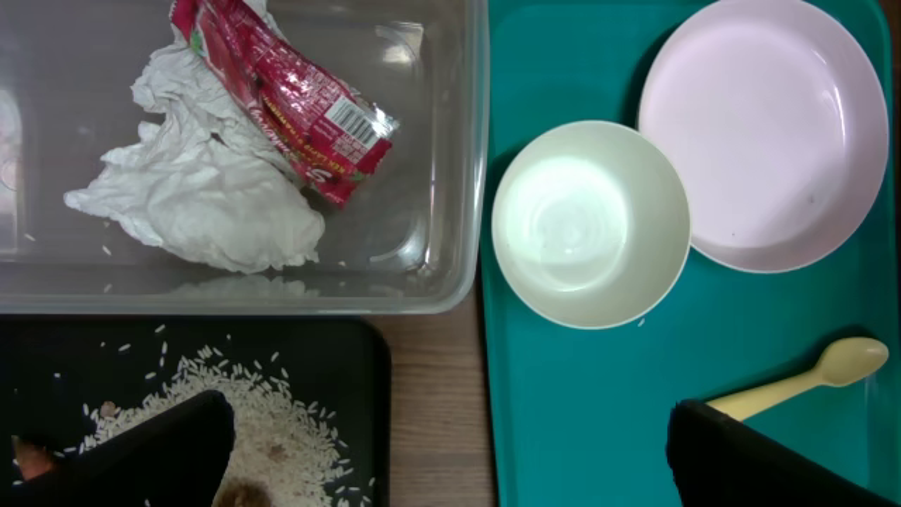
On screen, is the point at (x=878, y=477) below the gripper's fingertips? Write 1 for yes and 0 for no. 1
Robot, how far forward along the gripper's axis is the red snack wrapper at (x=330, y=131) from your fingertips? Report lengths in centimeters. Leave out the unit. 19.5
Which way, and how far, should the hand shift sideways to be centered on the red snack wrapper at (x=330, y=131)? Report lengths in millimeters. 70 to the left
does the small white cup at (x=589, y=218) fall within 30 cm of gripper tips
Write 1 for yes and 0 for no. 1
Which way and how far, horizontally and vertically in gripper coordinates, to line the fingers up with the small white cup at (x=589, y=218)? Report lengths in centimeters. 9.2 to the right and 4.0 down
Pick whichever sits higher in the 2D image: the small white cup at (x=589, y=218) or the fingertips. the small white cup at (x=589, y=218)
